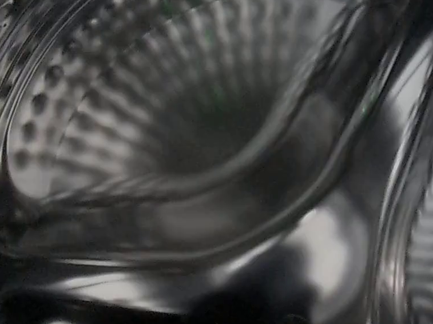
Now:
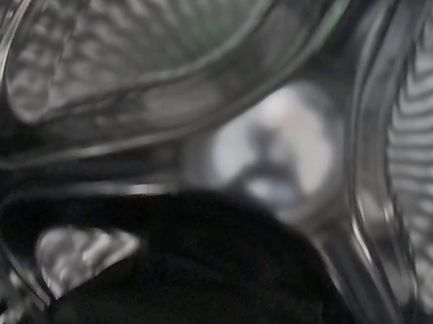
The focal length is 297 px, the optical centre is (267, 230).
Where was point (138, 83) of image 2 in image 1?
[147, 183]
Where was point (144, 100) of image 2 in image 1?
[154, 203]
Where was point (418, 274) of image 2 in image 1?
out of view
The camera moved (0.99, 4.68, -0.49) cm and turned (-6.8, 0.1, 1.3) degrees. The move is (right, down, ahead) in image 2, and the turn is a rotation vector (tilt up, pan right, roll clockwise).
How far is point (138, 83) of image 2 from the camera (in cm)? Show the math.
Same point in image 1: (147, 183)
Lens distortion: too large to triangulate
Depth ≈ 16.5 cm
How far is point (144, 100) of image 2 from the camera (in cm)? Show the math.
Same point in image 1: (154, 203)
Lens distortion: too large to triangulate
Depth ≈ 16.7 cm
